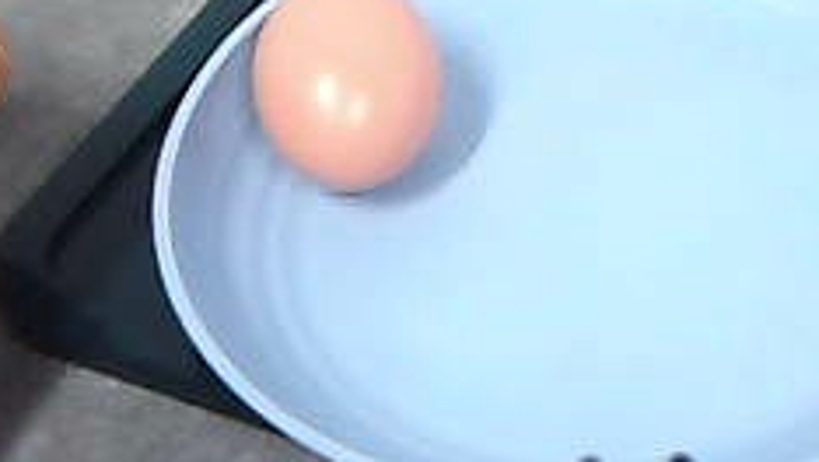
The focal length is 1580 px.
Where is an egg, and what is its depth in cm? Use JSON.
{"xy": [344, 75], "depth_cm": 35.1}
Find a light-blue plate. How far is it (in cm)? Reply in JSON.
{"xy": [726, 215], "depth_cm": 36.8}
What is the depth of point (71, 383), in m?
0.346
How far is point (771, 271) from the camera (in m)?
0.355
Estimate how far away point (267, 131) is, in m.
0.364
